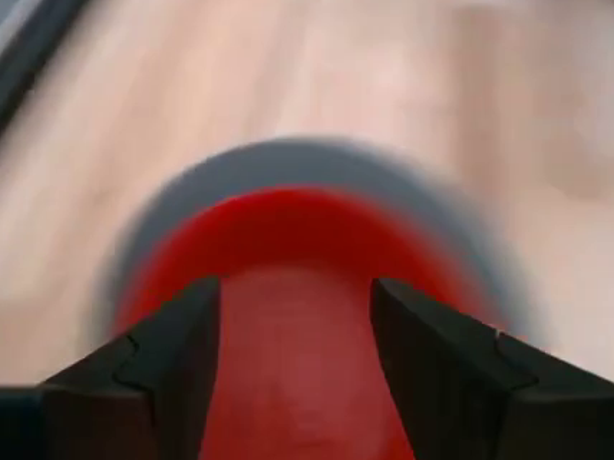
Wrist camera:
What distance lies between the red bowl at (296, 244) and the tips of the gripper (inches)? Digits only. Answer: 2.8
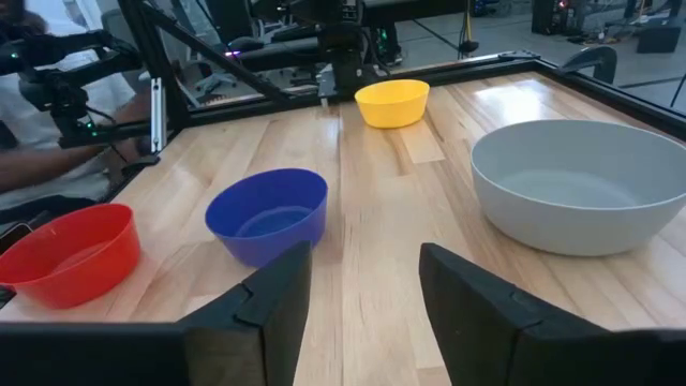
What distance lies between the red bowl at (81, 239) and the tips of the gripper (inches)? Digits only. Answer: 16.2
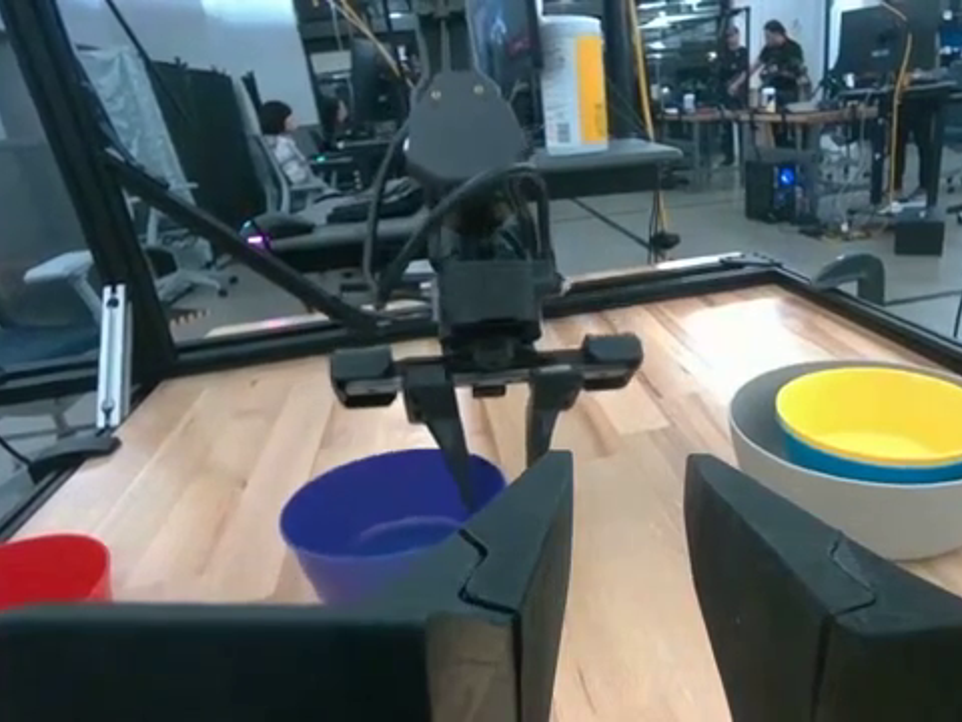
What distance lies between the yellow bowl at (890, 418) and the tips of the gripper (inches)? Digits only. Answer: 14.0
